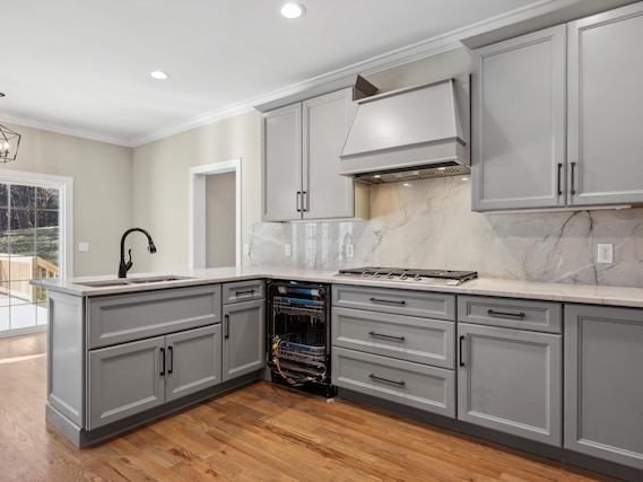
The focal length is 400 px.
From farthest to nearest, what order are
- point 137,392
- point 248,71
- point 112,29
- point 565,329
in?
point 248,71
point 112,29
point 137,392
point 565,329

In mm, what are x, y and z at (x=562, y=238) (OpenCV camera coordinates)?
(1516, -14, 2522)

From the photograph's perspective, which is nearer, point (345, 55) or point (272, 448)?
point (272, 448)

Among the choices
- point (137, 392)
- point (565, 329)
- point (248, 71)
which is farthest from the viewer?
point (248, 71)

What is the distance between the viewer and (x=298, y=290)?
2.97m

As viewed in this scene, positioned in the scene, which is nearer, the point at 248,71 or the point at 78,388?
the point at 78,388

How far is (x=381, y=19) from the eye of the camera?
8.83 ft

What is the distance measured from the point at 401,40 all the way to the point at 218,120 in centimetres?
241

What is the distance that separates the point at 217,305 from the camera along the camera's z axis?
9.29ft

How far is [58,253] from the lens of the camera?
5.06m

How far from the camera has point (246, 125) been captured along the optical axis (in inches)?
169

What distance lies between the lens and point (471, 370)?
7.45 feet

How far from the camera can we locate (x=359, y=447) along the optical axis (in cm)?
222

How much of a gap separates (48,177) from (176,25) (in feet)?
10.7

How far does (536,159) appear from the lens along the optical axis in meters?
2.30

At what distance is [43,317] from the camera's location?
16.4 feet

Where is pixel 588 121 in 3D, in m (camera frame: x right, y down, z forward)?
(1.43, -0.64, 2.15)

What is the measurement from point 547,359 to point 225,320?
6.66 ft

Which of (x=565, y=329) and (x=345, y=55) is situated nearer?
(x=565, y=329)

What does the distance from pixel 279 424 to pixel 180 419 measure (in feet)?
2.15

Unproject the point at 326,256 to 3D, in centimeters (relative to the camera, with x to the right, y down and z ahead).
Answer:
(4, 14, 364)

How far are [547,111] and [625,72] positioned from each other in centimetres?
37

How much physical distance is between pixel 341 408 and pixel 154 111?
3.80 m
